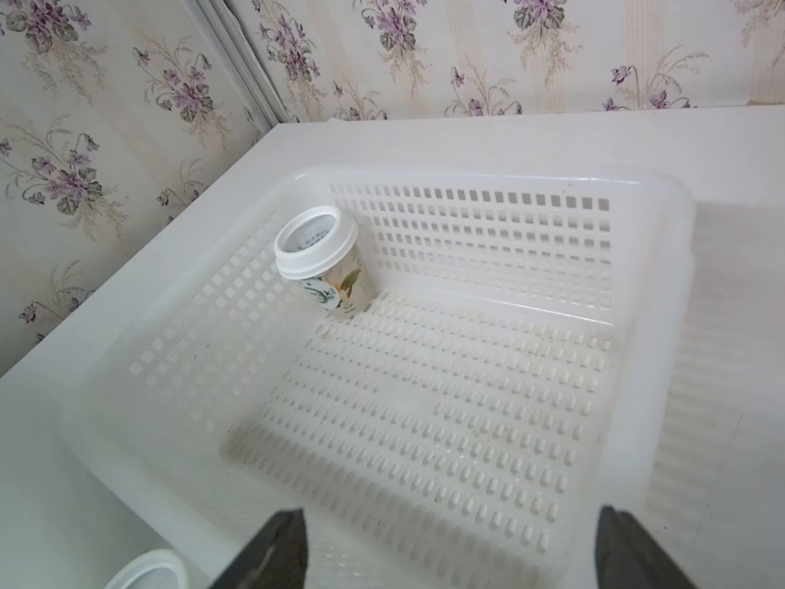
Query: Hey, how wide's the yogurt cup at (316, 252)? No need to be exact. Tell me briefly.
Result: 7 centimetres or so.
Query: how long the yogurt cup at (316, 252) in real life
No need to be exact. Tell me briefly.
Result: Somewhere around 10 centimetres.
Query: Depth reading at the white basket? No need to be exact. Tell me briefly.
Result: Somewhere near 33 centimetres.
